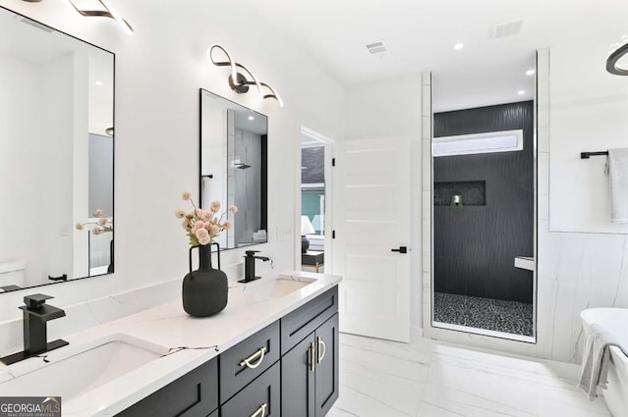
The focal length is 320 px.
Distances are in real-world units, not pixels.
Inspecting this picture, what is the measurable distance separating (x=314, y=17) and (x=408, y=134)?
1597 millimetres

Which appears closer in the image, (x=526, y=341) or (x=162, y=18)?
(x=162, y=18)

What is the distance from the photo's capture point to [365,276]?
11.2ft

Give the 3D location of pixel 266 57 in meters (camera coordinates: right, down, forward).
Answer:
(-0.34, -1.11, 2.35)

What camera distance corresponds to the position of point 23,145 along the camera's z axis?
1.07 metres

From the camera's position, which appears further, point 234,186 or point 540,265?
point 540,265

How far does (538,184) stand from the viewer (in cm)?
287

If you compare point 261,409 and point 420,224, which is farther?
point 420,224

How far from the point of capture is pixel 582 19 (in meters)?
2.43

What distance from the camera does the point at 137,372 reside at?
89 cm

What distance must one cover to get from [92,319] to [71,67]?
3.15ft

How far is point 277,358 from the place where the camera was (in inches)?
56.8

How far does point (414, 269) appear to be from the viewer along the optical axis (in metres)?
3.39

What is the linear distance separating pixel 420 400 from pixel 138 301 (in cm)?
200

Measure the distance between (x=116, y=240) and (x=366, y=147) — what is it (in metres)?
2.58

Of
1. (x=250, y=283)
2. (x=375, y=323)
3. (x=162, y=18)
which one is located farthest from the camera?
(x=375, y=323)

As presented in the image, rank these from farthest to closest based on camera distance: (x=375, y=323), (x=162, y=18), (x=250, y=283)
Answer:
(x=375, y=323)
(x=250, y=283)
(x=162, y=18)

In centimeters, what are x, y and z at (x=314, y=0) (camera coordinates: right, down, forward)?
(1, -139, 215)

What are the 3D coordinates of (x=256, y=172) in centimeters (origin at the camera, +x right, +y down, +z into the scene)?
(-40, -25, 224)

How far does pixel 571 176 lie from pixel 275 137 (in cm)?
254

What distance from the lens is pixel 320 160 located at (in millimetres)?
5760

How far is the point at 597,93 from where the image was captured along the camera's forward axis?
2.70m

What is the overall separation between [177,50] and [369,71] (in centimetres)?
218
